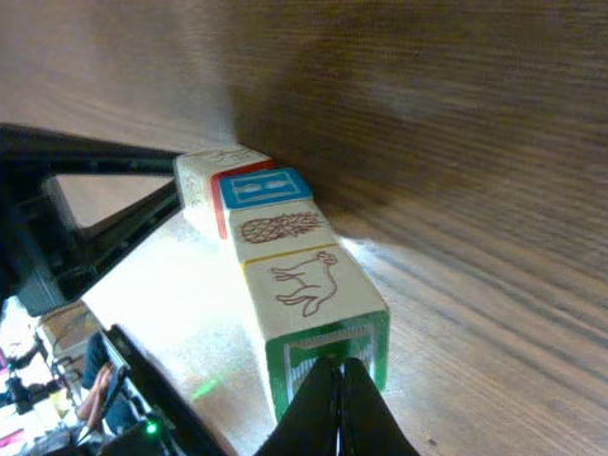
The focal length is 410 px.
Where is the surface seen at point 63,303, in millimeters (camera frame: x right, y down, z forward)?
(-94, 30, 169)

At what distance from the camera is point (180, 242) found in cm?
29.5

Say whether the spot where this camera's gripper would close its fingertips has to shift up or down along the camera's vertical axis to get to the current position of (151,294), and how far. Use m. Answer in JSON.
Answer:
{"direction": "down", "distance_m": 0.028}

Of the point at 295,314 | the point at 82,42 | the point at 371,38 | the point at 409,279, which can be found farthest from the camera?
the point at 82,42

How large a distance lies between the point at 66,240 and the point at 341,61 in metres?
0.125

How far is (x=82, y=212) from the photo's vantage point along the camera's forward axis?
48.8 centimetres

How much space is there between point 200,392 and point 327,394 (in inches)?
14.14

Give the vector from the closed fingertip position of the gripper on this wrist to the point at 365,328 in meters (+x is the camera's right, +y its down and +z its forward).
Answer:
(0.007, -0.011, 0.001)

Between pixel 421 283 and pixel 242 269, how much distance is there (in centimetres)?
6.4

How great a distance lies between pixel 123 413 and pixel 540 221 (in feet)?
1.943

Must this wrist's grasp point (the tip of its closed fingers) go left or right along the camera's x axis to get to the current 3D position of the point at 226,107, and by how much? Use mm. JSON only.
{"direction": "left", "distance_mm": 42}

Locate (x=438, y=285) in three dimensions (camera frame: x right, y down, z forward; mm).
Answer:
(45, 19, 133)

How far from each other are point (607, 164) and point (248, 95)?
134 millimetres

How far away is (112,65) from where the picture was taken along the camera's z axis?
276 mm

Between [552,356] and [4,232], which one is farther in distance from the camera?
[4,232]

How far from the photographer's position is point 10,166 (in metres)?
0.146

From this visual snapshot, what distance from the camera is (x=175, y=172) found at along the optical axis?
18.2cm

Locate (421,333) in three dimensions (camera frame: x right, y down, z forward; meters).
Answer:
(0.043, 0.039, 0.147)

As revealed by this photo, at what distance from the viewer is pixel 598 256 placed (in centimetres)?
9.2

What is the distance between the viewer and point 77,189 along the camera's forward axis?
463 mm

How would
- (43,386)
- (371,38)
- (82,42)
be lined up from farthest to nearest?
(43,386) → (82,42) → (371,38)

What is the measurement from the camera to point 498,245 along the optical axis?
11.2 cm

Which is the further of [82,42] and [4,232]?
[82,42]

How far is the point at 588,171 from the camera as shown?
88 mm

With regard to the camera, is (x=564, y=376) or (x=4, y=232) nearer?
(x=564, y=376)

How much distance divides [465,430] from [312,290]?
3.77 inches

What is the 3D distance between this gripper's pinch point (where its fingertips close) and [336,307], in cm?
1.6
